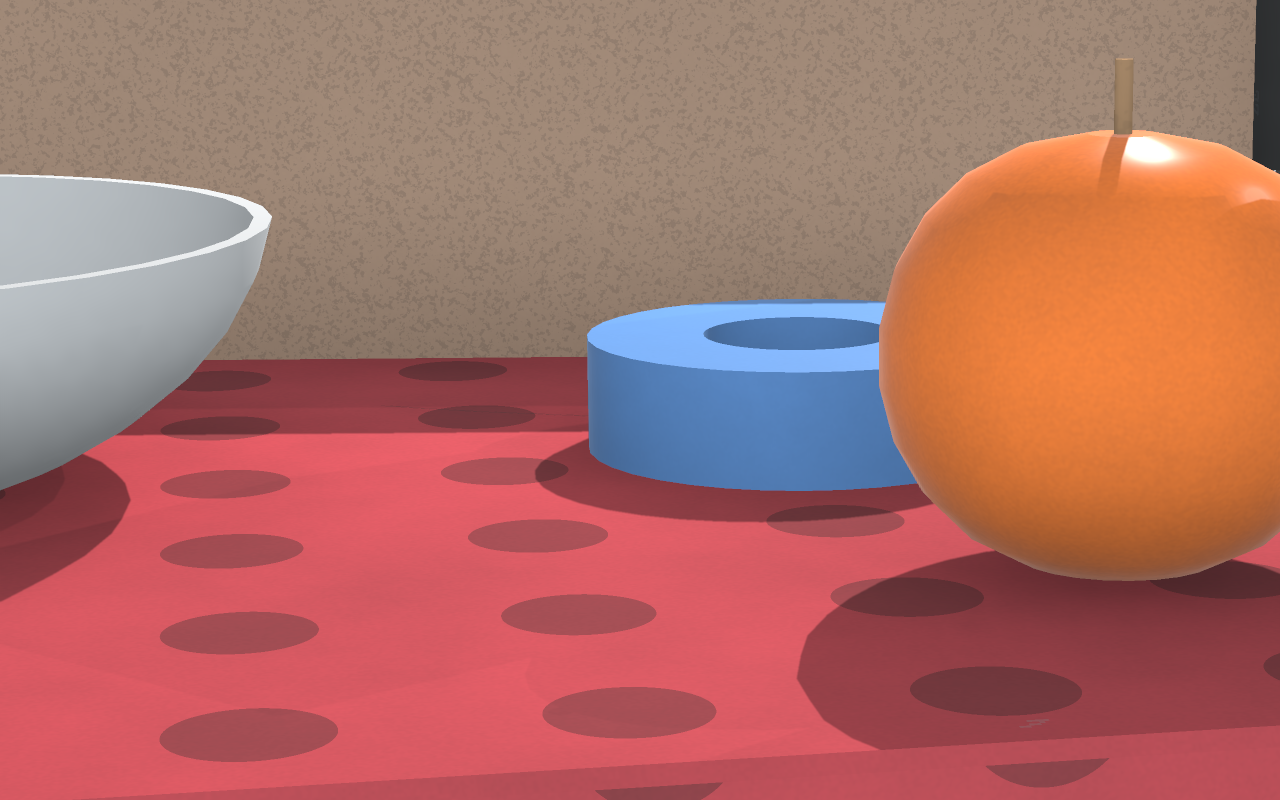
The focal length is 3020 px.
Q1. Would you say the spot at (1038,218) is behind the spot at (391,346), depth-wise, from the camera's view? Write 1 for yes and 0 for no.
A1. 0

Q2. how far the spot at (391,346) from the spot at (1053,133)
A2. 13.6 cm

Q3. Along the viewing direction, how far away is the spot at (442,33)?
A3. 58.1 cm

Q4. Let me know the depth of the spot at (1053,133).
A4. 58.2 cm

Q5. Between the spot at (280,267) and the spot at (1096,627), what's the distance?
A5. 24.2 cm

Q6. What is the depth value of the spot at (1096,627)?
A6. 39.5 cm

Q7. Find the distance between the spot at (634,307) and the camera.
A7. 59.1 cm

